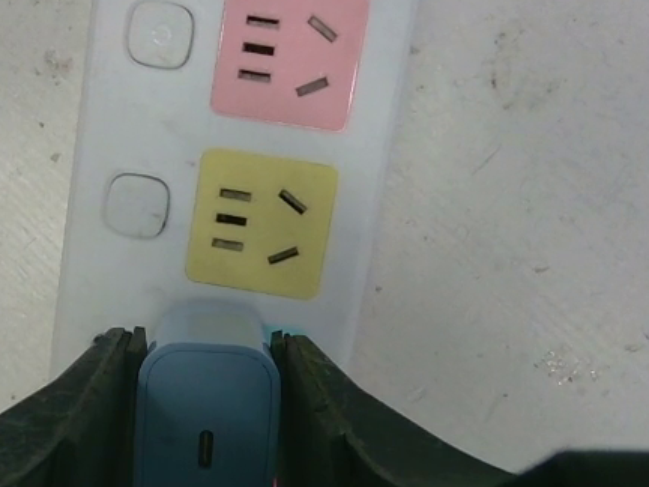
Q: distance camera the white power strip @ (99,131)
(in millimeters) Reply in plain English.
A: The range from the camera to the white power strip @ (99,131) is 158 millimeters.
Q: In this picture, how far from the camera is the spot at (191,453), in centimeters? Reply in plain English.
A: The spot at (191,453) sits 11.9 centimeters from the camera.
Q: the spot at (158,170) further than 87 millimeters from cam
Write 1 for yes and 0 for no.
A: 1
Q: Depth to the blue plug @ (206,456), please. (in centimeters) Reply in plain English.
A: Along the camera's viewing axis, the blue plug @ (206,456) is 11.9 centimeters out.
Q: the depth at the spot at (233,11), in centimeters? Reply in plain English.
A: The distance between the lens and the spot at (233,11) is 15.4 centimeters.
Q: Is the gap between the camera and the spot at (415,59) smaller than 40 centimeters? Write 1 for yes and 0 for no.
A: 1
